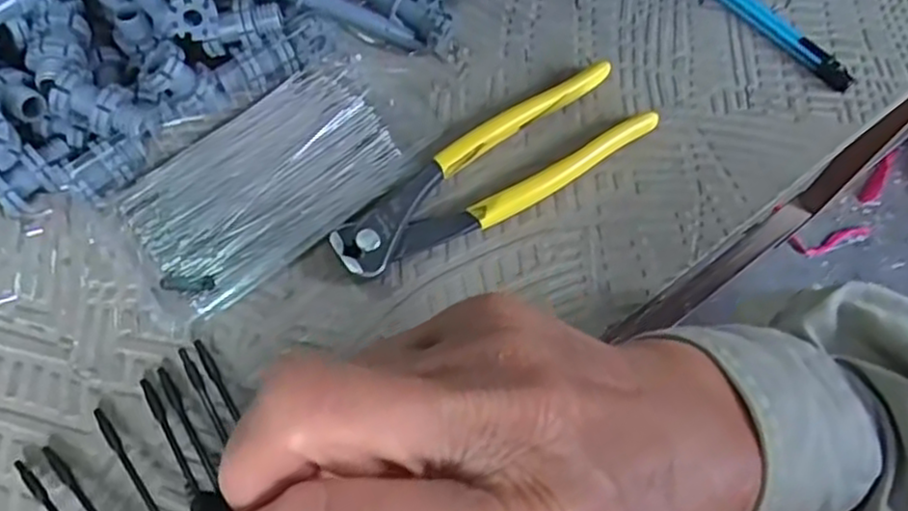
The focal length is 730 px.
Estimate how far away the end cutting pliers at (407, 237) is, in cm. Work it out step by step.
Edge pixels: (359, 276), (651, 111)
Actual size across the view ~ 15.9 cm
Size in pixels = sqrt((651 - 359)**2 + (276 - 111)**2) = 335 px
Depth = focal length * actual size / size in pixels = 730 * 15.9 / 335 = 34.6 cm
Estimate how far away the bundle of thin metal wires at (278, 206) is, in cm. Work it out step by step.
Edge pixels: (151, 274), (381, 118)
Actual size across the view ~ 13.2 cm
Size in pixels = sqrt((381 - 151)**2 + (274 - 118)**2) = 278 px
Depth = focal length * actual size / size in pixels = 730 * 13.2 / 278 = 34.7 cm
